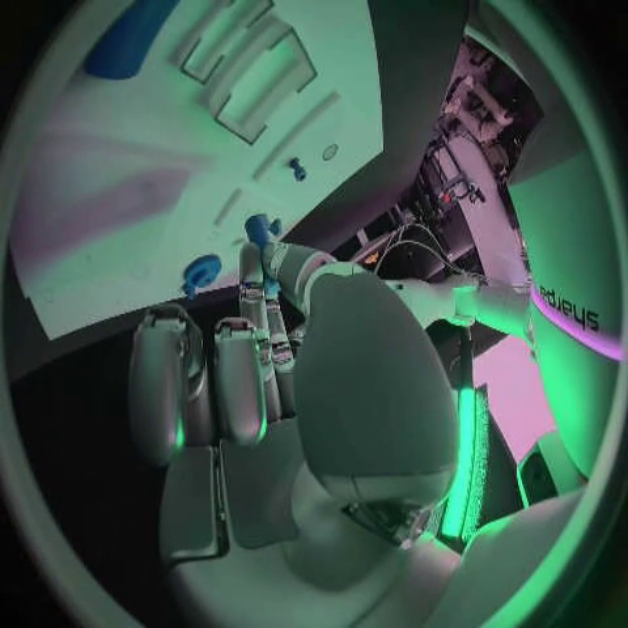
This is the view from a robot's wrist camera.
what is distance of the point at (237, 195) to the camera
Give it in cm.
17.2 cm.
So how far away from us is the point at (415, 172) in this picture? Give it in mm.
Estimated at 395 mm.
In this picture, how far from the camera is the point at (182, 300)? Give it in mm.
Close to 283 mm.
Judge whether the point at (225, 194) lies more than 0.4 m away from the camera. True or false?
false
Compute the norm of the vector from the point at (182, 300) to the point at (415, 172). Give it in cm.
63.7 cm
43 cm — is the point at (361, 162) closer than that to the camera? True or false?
true
